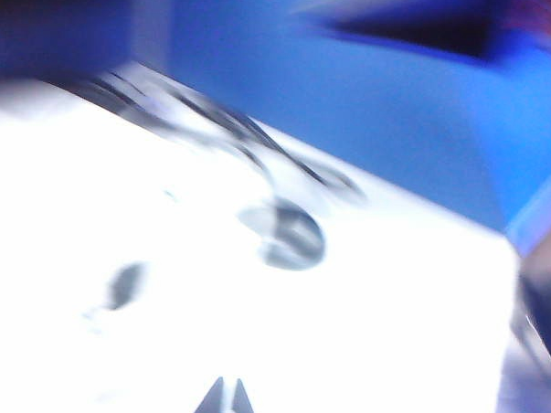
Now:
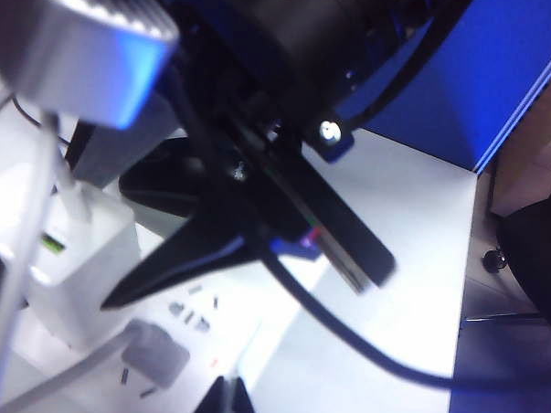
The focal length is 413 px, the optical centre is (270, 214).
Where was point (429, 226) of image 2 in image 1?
[470, 294]
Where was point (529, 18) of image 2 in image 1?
out of view
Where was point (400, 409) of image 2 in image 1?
out of view
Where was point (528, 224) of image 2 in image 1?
out of view
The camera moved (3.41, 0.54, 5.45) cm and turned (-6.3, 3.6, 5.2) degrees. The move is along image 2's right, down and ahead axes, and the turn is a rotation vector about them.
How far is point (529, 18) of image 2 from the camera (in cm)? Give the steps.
In image 1: out of view, so can't triangulate
Depth ~ 35.9 cm
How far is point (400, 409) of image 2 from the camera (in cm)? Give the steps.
In image 1: out of view, so can't triangulate
Depth ~ 29.3 cm
